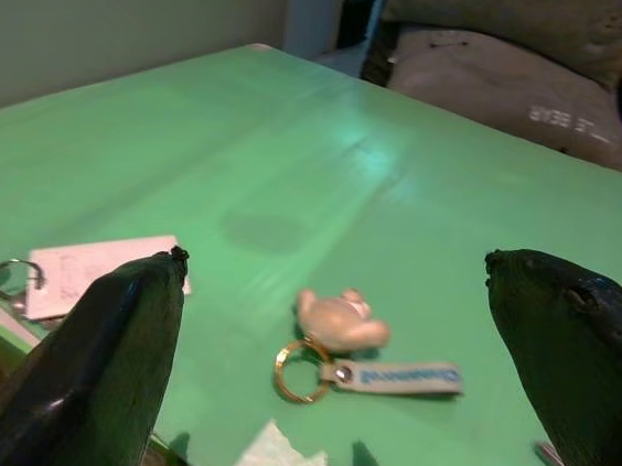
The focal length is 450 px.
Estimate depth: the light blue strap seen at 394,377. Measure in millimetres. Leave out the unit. 234
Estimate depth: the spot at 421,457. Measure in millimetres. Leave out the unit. 212
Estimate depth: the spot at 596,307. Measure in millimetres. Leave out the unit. 71
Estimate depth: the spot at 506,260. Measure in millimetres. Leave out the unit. 96
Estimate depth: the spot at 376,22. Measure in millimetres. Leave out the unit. 880
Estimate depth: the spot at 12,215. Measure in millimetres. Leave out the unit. 293
